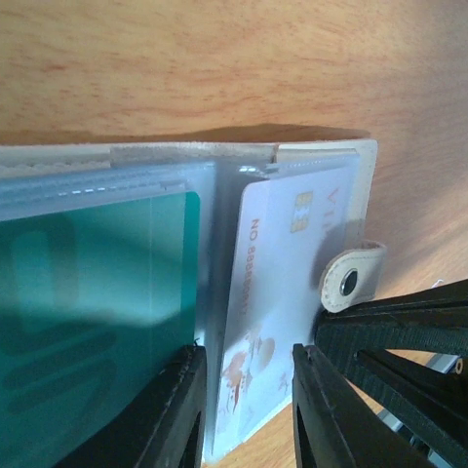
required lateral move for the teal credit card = left
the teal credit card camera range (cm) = 7
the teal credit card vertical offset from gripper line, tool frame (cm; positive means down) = -3
